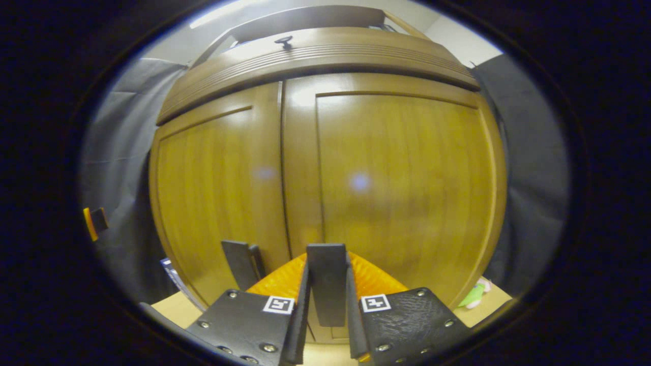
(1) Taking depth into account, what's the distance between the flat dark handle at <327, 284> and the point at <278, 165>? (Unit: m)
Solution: 0.125 m
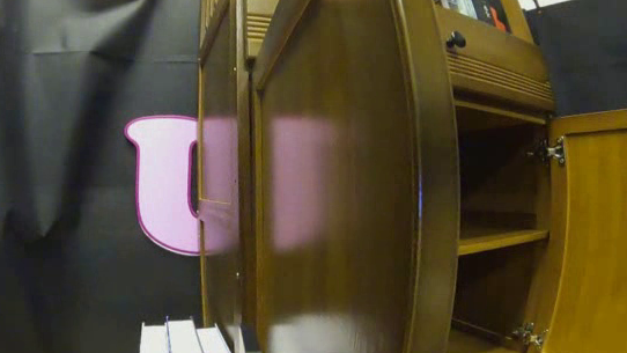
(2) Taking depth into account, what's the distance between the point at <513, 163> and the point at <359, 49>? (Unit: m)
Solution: 0.644 m
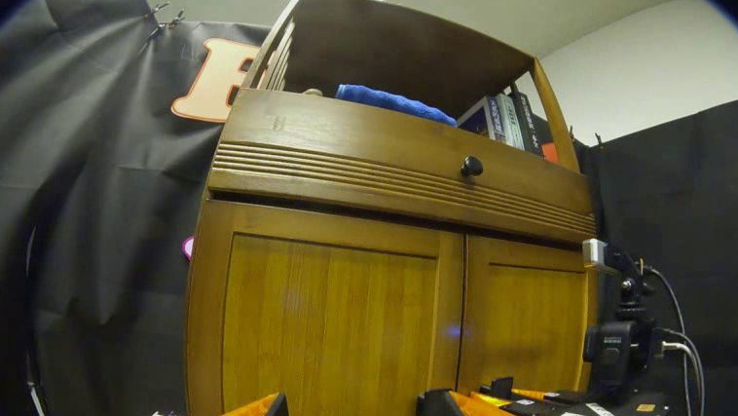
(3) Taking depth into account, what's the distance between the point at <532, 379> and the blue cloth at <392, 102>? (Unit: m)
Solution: 0.448 m
